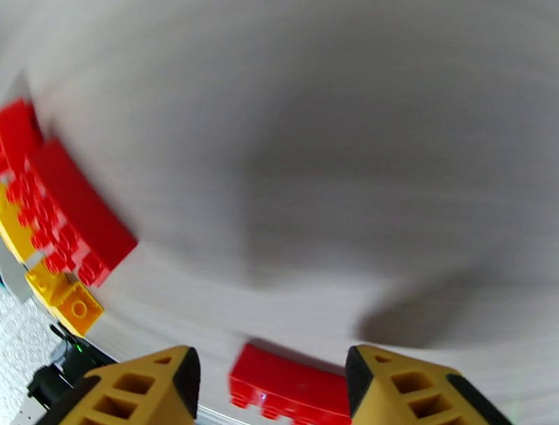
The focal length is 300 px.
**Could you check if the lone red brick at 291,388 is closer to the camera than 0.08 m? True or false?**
False

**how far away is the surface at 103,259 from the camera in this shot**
0.098 m

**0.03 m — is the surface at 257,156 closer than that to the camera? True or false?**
False

